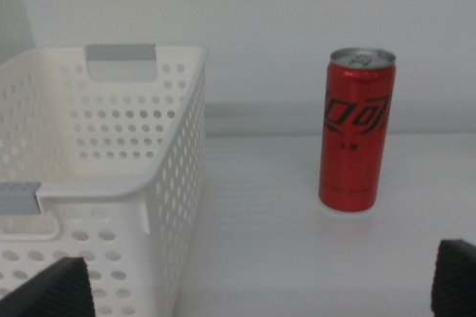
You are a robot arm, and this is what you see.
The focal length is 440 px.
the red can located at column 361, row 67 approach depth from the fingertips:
255 mm
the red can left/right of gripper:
right
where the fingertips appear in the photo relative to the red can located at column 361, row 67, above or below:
below
